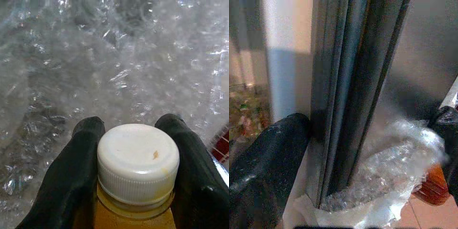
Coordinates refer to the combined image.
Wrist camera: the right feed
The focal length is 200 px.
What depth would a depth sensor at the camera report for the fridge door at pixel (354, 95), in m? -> 0.074 m
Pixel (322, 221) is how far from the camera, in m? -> 0.107 m
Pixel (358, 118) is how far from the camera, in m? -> 0.076 m
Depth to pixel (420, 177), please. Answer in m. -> 0.094 m
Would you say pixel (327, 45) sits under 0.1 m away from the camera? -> yes
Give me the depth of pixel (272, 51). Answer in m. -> 0.078 m
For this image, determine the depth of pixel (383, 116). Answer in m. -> 0.077 m
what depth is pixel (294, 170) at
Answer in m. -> 0.084 m
